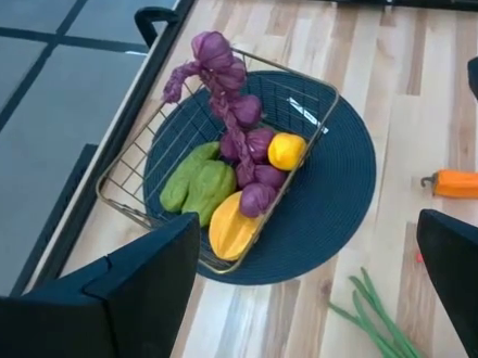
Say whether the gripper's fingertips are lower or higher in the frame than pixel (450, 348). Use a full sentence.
The gripper's fingertips are higher in the frame.
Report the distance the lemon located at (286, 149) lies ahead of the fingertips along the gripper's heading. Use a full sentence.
The approach depth from the fingertips to the lemon located at (286, 149) is about 38.2 centimeters.
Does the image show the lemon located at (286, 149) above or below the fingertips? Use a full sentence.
The lemon located at (286, 149) appears above the fingertips in the image.
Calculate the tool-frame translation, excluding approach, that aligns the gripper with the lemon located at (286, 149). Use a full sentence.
The alignment correction needed for the lemon located at (286, 149) in the gripper frame is 0.3 centimeters right and 9.2 centimeters down.
